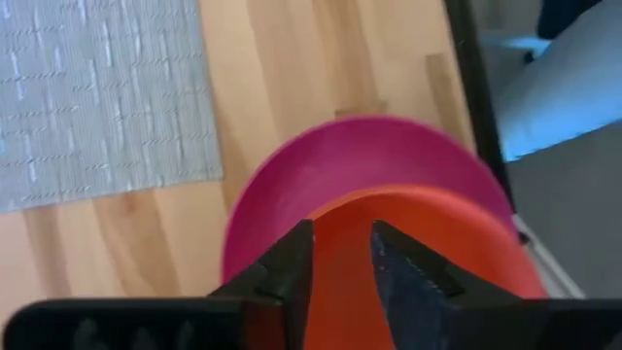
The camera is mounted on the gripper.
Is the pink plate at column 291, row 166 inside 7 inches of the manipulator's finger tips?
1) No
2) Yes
2
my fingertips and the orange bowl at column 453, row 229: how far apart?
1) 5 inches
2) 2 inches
1
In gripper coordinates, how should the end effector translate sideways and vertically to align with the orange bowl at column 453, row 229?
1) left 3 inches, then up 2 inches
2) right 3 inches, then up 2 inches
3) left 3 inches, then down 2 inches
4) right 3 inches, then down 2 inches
4
